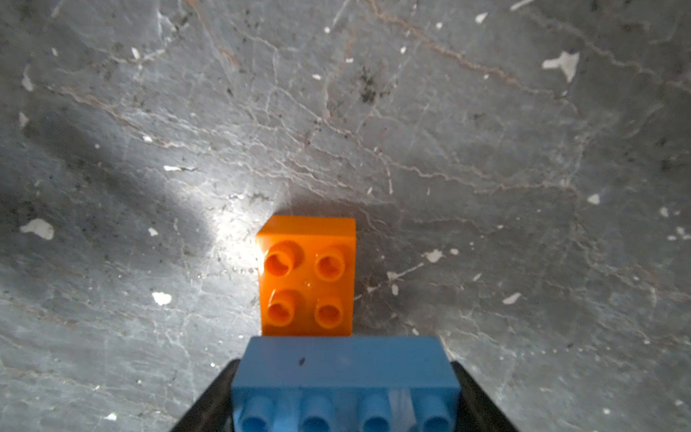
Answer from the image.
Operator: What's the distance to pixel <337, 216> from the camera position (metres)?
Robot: 0.106
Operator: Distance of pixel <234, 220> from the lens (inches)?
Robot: 4.3
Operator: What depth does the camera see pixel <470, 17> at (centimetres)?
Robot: 8.6
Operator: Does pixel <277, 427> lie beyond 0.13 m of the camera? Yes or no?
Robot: No.
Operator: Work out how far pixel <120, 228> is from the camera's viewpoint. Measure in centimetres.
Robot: 11.1
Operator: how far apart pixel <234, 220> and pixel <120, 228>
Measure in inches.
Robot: 1.8
